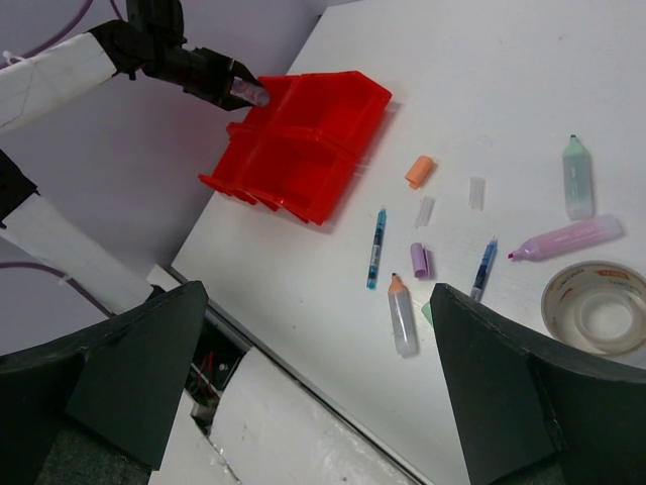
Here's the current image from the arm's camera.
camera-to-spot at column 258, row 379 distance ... 22.0 inches
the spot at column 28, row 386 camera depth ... 2.5 inches
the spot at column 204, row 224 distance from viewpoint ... 33.1 inches
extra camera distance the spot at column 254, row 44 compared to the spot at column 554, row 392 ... 32.8 inches
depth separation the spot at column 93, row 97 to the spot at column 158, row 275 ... 4.9 inches
